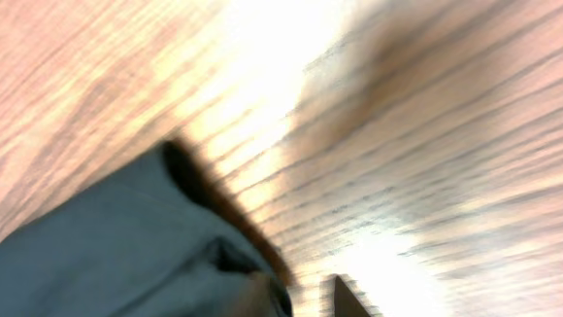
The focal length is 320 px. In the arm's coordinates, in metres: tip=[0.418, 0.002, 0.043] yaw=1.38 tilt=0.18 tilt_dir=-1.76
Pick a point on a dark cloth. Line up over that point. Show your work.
Dark cloth: pixel (129, 272)
Where the gripper would land: (319, 203)
Error right in the picture ≈ -0.106 m
Error up in the picture ≈ -0.053 m
Picture right, in the arm's axes = (cos(yaw), sin(yaw)) = (cos(1.38), sin(1.38)) = (0.190, 0.982)
Picture up, in the arm's axes = (-sin(yaw), cos(yaw)) = (-0.982, 0.190)
Move = error right × picture right + error up × picture up = -0.106 × (0.190, 0.982) + (-0.053) × (-0.982, 0.190) = (0.032, -0.114) m
Target = tip + move = (0.418, 0.002) + (0.032, -0.114) = (0.450, -0.112) m
Length of the move = √(0.032² + (-0.114)²) = 0.118 m
Lined up already (within 0.02 m)? 0.118 ≥ 0.02, so no
